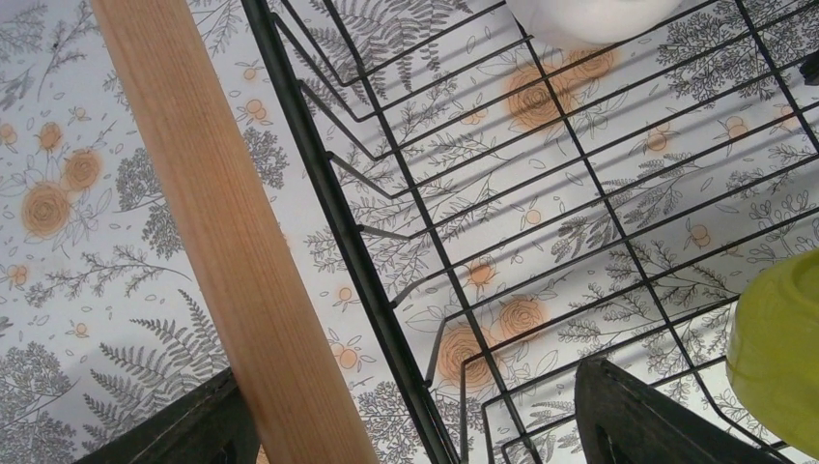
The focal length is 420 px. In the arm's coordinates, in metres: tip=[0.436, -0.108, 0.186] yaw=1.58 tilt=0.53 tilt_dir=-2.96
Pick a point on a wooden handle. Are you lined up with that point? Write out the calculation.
Wooden handle: at (271, 333)
Where the gripper would land: (448, 308)
Gap right in the picture ≈ -0.026 m
Gap up in the picture ≈ 0.014 m, after correcting for the viewing angle (in raw pixels, the point is below the landing spot)
Picture right, in the arm's axes = (cos(yaw), sin(yaw)) = (cos(1.58), sin(1.58)) = (-0.009, 1.000)
Picture up, in the arm's axes = (-sin(yaw), cos(yaw)) = (-1.000, -0.009)
Move = gap right · picture right + gap up · picture up = -0.026 · (-0.009, 1.000) + 0.014 · (-1.000, -0.009) = (-0.014, -0.026) m
New position = tip + move = (0.436, -0.108) + (-0.014, -0.026) = (0.422, -0.134) m
Distance to move = √((-0.014)² + (-0.026)²) = 0.030 m
Lined up (within 0.02 m)? 0.030 ≥ 0.02, so no
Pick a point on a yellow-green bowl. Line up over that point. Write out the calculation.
Yellow-green bowl: at (775, 333)
Where the gripper would land: (448, 308)
Gap right in the picture ≈ 0.137 m
Gap up in the picture ≈ -0.003 m
Picture right, in the arm's axes = (cos(yaw), sin(yaw)) = (cos(1.58), sin(1.58)) = (-0.009, 1.000)
Picture up, in the arm's axes = (-sin(yaw), cos(yaw)) = (-1.000, -0.009)
Move = gap right · picture right + gap up · picture up = 0.137 · (-0.009, 1.000) + (-0.003) · (-1.000, -0.009) = (0.002, 0.137) m
New position = tip + move = (0.436, -0.108) + (0.002, 0.137) = (0.438, 0.029) m
Distance to move = √(0.002² + 0.137²) = 0.137 m
Already lined up (within 0.02 m)? 0.137 ≥ 0.02, so no
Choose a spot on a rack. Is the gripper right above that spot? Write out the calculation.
Rack: at (390, 144)
Where the gripper would land: (448, 308)
Gap right in the picture ≈ -0.035 m
Gap up in the picture ≈ 0.108 m
Picture right, in the arm's axes = (cos(yaw), sin(yaw)) = (cos(1.58), sin(1.58)) = (-0.009, 1.000)
Picture up, in the arm's axes = (-sin(yaw), cos(yaw)) = (-1.000, -0.009)
Move = gap right · picture right + gap up · picture up = -0.035 · (-0.009, 1.000) + 0.108 · (-1.000, -0.009) = (-0.108, -0.036) m
New position = tip + move = (0.436, -0.108) + (-0.108, -0.036) = (0.328, -0.144) m
Distance to move = √((-0.108)² + (-0.036)²) = 0.114 m
Lined up (within 0.02 m)? 0.114 ≥ 0.02, so no
